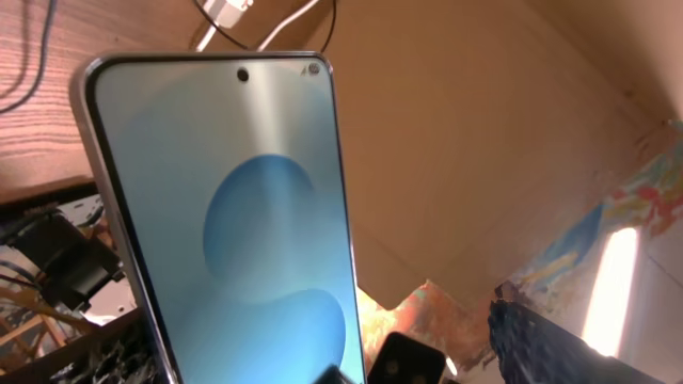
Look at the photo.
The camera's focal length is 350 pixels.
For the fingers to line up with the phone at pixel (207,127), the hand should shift 3.1 cm to the left.
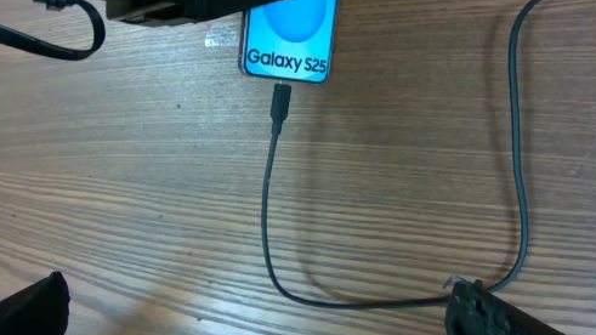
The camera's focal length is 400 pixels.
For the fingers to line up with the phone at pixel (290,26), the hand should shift 2.0 cm to the right.
